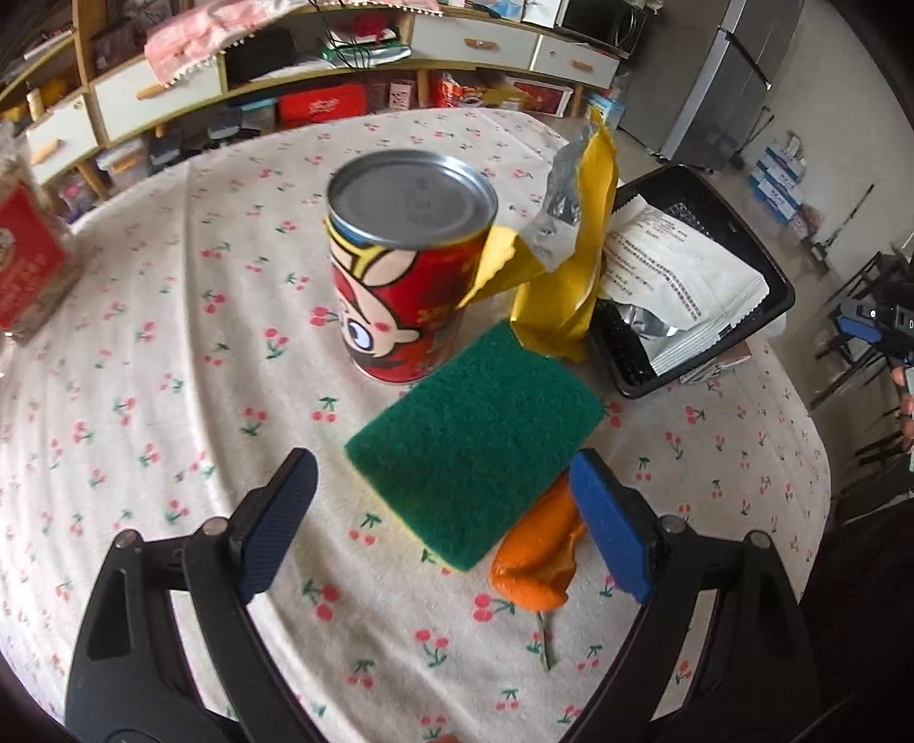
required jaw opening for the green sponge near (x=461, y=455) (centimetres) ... 5.7
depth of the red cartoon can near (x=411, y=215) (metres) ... 0.091
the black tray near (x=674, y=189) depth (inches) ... 6.4
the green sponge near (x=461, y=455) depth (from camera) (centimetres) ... 11.3
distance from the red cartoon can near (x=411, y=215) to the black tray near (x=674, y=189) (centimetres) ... 17.9
